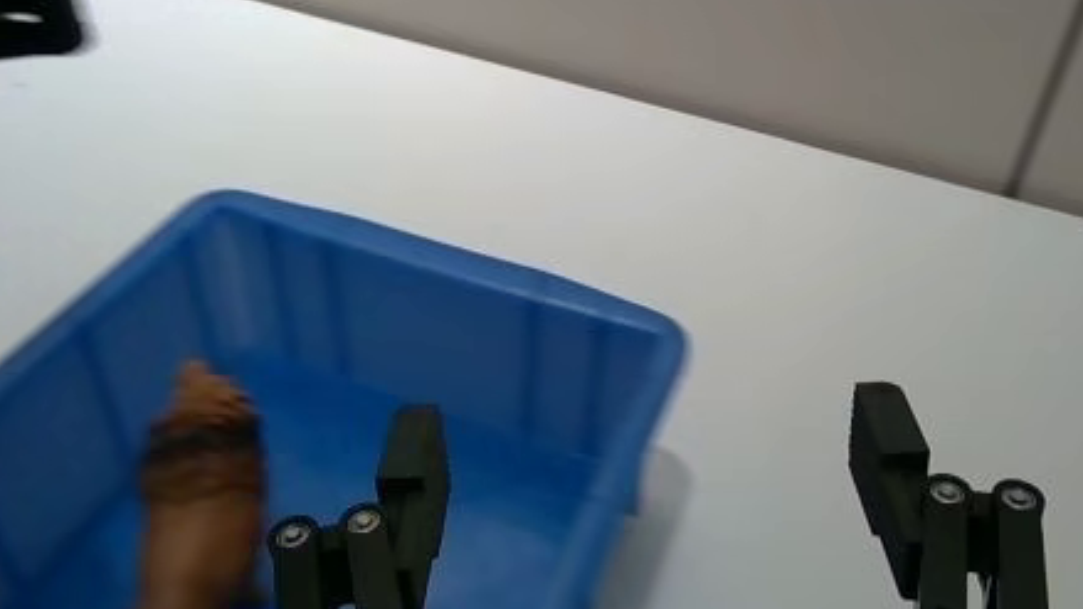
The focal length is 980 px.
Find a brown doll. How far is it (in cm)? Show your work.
Pixel: (205, 467)
Opposite edges: (141, 560), (252, 573)
Apparent size = √((252 - 141)² + (573 - 560)²) = 112 px
True size ≈ 2.8 cm
Distance from the camera = focal length · true size / apparent size = 980 · 2.8 / 112 = 24.5 cm
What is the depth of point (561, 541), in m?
0.321
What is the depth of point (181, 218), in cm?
33.0
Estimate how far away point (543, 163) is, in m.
0.494
